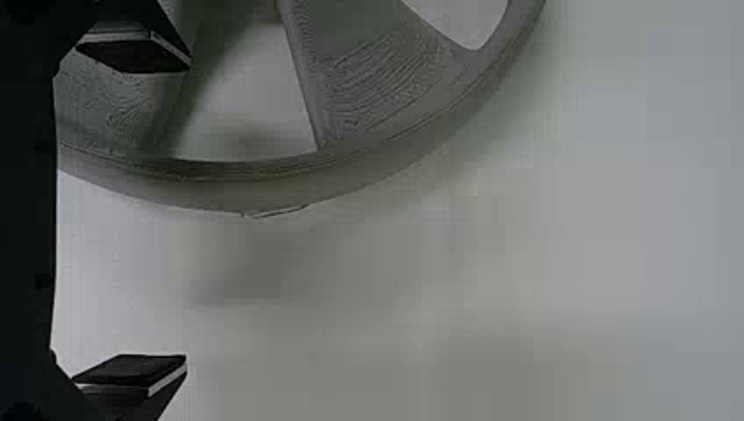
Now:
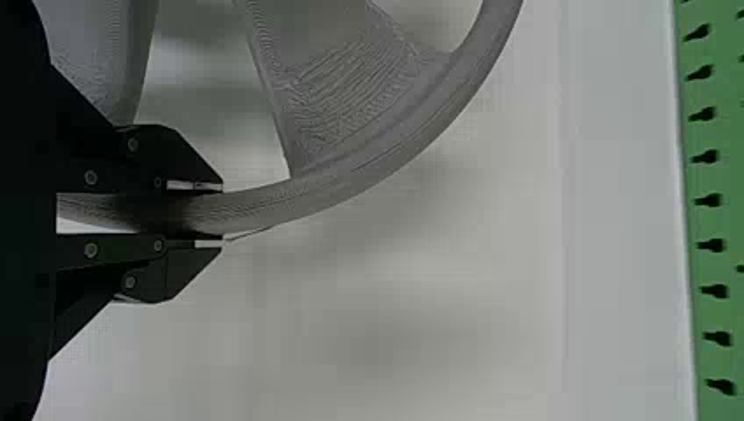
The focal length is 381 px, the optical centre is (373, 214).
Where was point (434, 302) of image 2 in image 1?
[705, 275]
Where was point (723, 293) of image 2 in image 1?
out of view
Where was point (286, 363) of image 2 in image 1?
[500, 356]
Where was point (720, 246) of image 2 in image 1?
out of view
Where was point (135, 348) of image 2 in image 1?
[312, 324]
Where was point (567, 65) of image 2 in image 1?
out of view
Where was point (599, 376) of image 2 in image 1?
out of view
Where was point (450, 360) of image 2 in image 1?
out of view
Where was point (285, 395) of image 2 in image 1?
[502, 401]
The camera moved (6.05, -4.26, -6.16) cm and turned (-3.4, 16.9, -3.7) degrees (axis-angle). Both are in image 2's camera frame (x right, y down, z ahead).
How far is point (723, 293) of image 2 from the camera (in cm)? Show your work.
Same point in image 1: out of view, so can't triangulate
Depth by eye ≈ 40.5 cm
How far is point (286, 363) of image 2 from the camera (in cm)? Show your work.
Same point in image 1: (500, 356)
Lens distortion: small
Without the rotation = (500, 356) rotated by (3.4, -16.9, 3.7) degrees = (374, 328)
Shift in x = 374 − 286 = 88 px
Pixels from centre = 374 − 373 = 1 px
Depth = (focal length × move right − pixels from centre × move ahead) ÷ shift = (381 × 6.05 − 1 × (-6.16)) ÷ 88 = (2305.05 − (-6.16)) ÷ 88 = 2311.21 ÷ 88 = 26.3 cm
